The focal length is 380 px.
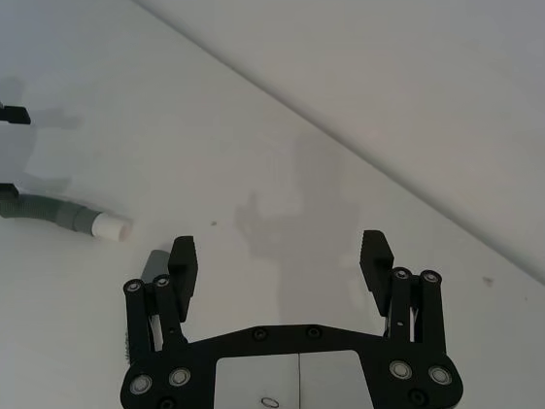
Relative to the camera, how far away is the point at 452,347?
0.324 metres

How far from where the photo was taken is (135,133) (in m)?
0.438

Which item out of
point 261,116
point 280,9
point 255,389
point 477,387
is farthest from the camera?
point 261,116

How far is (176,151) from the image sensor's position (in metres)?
0.427

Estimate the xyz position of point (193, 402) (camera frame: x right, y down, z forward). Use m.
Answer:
(-0.020, 0.051, 0.098)

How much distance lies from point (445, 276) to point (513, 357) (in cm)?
8.2

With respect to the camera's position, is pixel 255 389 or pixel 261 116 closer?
pixel 255 389

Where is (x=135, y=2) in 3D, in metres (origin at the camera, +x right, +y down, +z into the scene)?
(-0.196, -0.290, 0.538)

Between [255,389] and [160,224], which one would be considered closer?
[255,389]

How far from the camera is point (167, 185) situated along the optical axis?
0.407m

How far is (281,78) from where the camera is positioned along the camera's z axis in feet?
1.445

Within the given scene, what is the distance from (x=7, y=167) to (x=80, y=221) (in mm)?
132

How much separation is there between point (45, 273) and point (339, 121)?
339mm

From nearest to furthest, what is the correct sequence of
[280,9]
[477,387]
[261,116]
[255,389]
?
[255,389]
[477,387]
[280,9]
[261,116]

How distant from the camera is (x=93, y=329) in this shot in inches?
13.44

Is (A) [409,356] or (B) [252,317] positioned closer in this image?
(A) [409,356]

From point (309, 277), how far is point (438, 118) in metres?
0.179

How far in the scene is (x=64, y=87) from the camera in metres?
0.468

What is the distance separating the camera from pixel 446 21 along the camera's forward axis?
0.833 feet

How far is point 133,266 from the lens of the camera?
0.367 meters

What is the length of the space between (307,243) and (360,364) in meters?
0.267

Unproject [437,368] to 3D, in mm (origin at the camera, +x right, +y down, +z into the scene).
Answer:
(48, 47, 110)

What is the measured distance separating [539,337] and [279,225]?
0.245m
